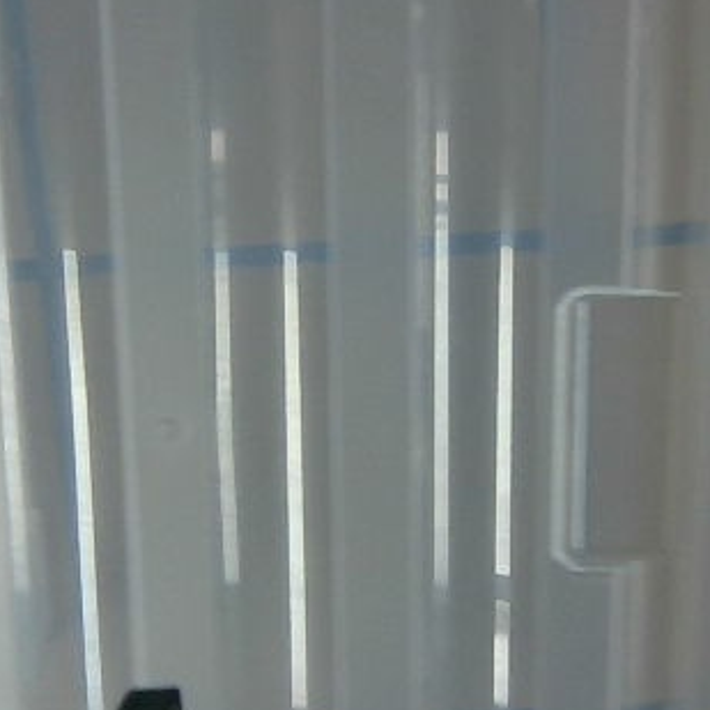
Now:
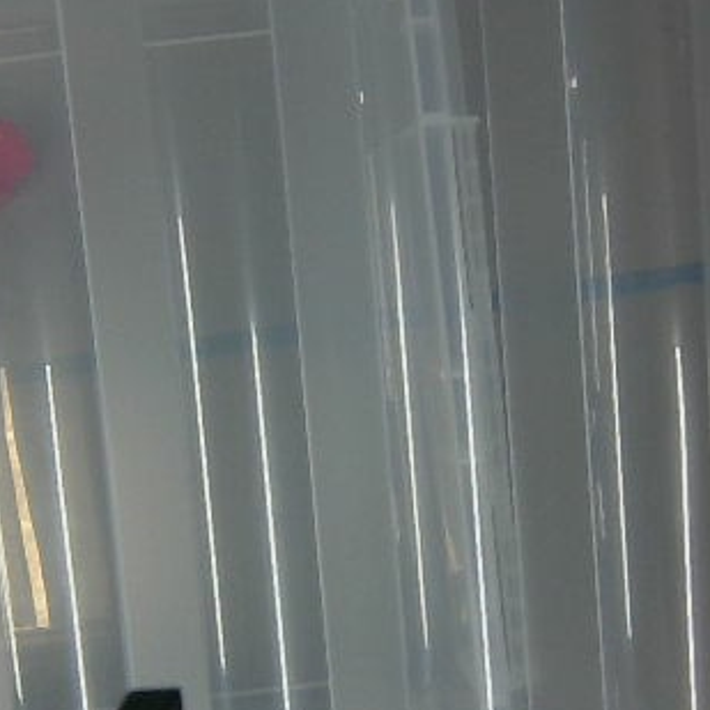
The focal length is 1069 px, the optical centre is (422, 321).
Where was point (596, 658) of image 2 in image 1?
[210, 626]
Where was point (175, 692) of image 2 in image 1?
on the gripper
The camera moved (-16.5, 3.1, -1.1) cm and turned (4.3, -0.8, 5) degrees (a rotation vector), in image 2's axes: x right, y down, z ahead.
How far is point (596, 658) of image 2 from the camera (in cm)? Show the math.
In image 1: (210, 626)
Lens distortion: small
Corrected for the turn = (210, 626) rotated by (-4.3, 0.8, -5) degrees = (252, 731)
Shift in x = 252 − 596 = -344 px
Pixels from centre = 252 − 422 = -170 px
Depth = (focal length × move right − pixels from centre × move ahead) / shift = (1069 × (-16.5) − (-170) × (-1.1)) / (-344) = (-17638.5 − 187) / (-344) = -17825.5 / (-344) = 51.8 cm
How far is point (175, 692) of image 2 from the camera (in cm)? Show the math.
In image 1: it moves with the camera, so can't triangulate
Depth by eye ≈ 15.0 cm
